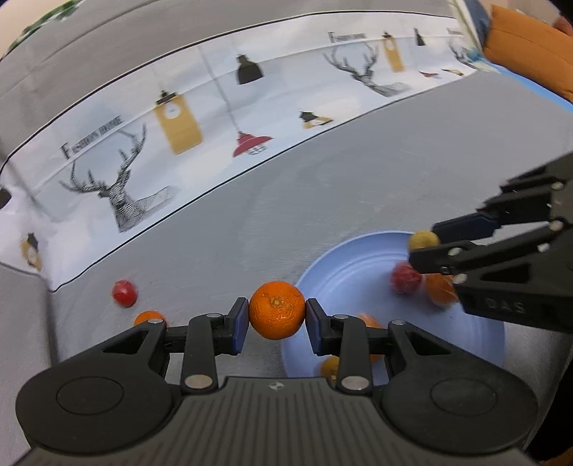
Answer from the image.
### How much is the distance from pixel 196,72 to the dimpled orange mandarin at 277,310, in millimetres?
482 millimetres

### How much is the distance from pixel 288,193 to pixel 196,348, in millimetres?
298 millimetres

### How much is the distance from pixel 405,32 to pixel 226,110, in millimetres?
631 millimetres

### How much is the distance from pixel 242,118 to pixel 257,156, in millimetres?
104 millimetres

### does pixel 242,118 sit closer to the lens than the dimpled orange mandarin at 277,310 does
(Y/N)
N

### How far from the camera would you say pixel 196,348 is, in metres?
0.077 metres

